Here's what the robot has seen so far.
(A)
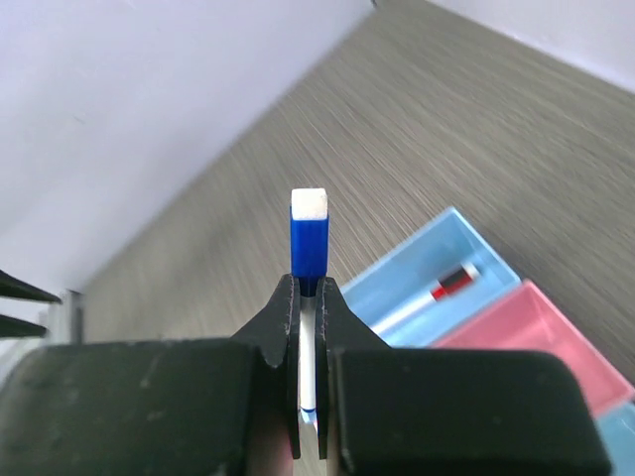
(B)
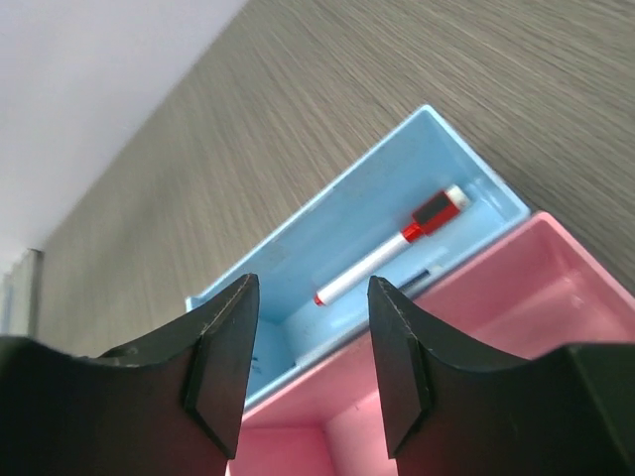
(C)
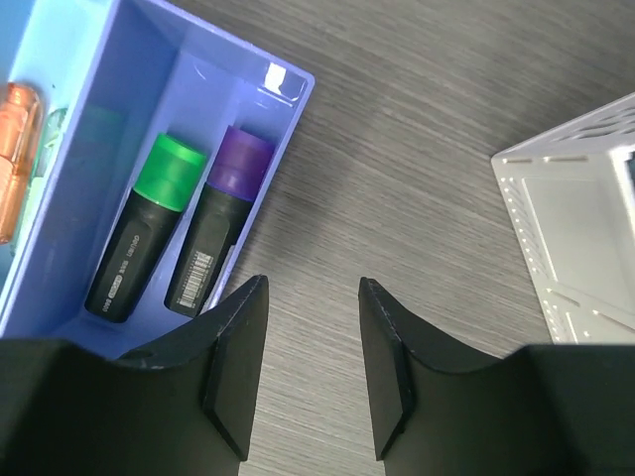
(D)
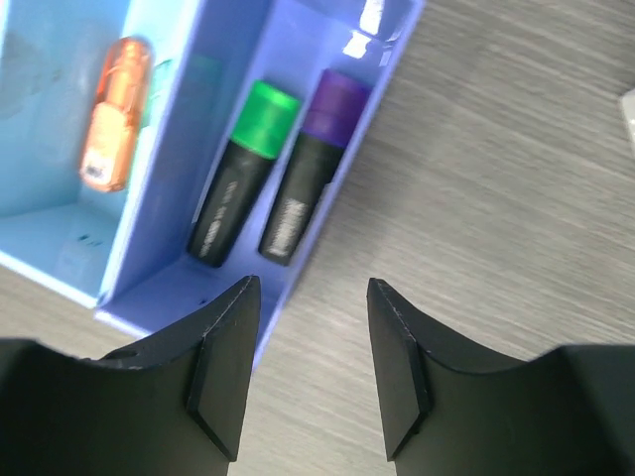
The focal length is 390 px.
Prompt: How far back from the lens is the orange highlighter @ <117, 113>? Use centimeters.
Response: About 21.0 centimetres.

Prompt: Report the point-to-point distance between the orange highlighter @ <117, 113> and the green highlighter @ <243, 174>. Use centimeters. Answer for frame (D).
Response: About 7.8 centimetres.

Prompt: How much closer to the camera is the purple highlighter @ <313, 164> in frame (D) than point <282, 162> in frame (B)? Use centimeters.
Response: 13.3 centimetres.

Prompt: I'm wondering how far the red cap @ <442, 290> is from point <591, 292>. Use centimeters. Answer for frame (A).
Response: About 10.3 centimetres.

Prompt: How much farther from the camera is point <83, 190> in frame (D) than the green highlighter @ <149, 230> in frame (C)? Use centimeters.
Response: 3.5 centimetres.

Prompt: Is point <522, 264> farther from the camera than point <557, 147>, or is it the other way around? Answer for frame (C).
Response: Point <522, 264>.

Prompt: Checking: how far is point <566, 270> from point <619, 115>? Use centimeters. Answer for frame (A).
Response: About 13.8 centimetres.

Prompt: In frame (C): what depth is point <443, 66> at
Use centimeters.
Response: About 21.0 centimetres.

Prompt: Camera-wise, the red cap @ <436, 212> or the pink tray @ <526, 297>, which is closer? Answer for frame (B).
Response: The pink tray.

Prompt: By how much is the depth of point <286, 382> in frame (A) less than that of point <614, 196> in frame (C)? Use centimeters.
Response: 5.7 centimetres.

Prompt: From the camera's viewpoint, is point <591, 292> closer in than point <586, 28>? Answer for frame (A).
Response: Yes.

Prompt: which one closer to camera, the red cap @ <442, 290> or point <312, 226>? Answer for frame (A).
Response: Point <312, 226>.

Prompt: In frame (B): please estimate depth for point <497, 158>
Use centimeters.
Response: About 21.9 centimetres.

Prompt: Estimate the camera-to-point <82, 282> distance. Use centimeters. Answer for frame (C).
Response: About 21.2 centimetres.

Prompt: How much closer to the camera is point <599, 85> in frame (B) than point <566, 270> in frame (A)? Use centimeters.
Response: 8.5 centimetres.

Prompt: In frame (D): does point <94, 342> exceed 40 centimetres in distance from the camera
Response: No.

